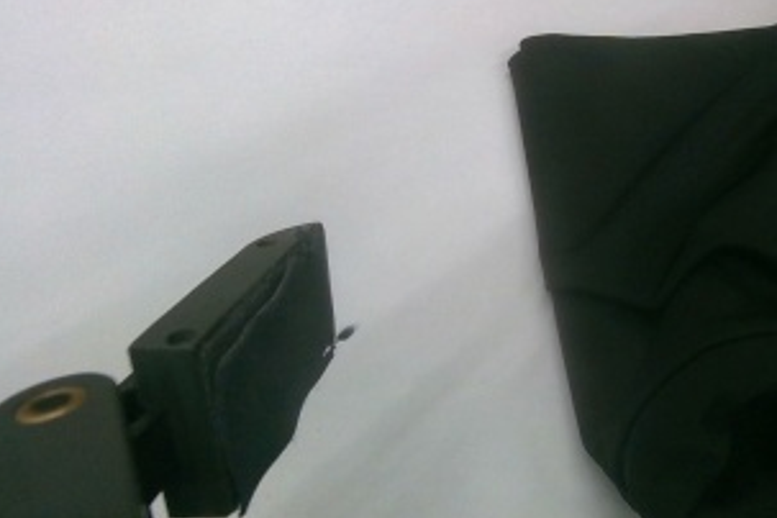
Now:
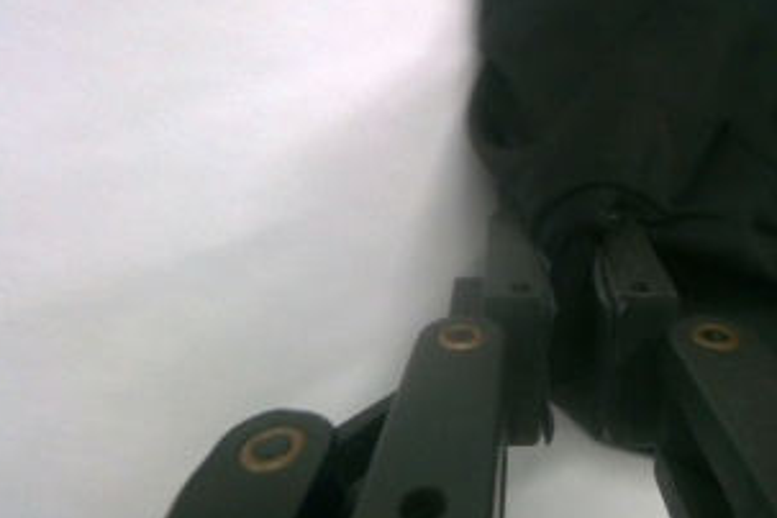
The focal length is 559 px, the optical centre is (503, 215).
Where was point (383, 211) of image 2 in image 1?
[530, 471]
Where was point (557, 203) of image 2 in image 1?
[663, 430]
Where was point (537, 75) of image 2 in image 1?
[620, 317]
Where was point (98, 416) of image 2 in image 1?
out of view
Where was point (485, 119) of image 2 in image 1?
[589, 367]
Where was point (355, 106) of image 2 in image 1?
[492, 390]
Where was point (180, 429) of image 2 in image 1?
out of view
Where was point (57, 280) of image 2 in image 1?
out of view
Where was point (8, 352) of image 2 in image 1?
out of view
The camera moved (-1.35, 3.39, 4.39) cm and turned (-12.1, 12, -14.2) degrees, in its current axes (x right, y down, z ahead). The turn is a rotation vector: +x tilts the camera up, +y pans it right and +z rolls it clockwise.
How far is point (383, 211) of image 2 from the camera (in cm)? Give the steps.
Match in image 1: (530, 471)
Lens distortion: small
Without the rotation = (530, 471) rotated by (12.1, -12, 14.2) degrees = (368, 328)
Shift in y = 328 − 211 = 117 px
Pixels from centre = 328 − 215 = 113 px
Depth = (focal length × move down − pixels from centre × move ahead) ÷ shift = (559 × 3.39 − 113 × 4.39) ÷ 117 = (1895.01 − 496.07) ÷ 117 = 1398.94 ÷ 117 = 12.0 cm
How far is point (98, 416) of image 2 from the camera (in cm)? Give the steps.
Match in image 1: out of view, so can't triangulate
Depth by eye ≈ 8.5 cm
